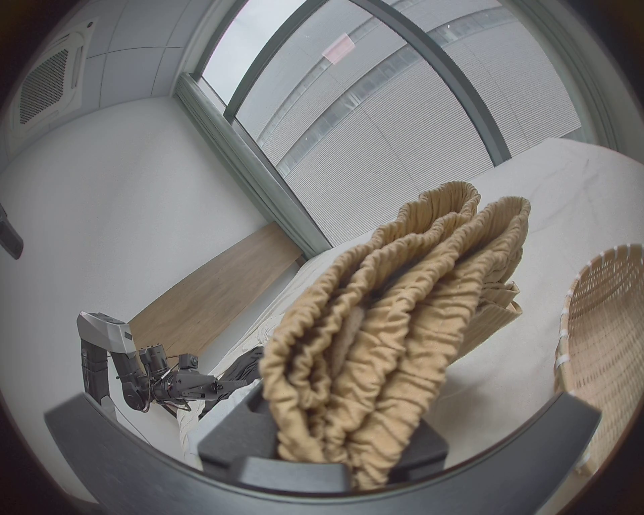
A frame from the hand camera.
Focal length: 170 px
nearer the camera, the surface at 219,238 or the surface at 229,295 - the surface at 229,295
the surface at 255,115 depth (from camera) - 118.9cm
distance camera to the surface at 406,131 - 83.7cm
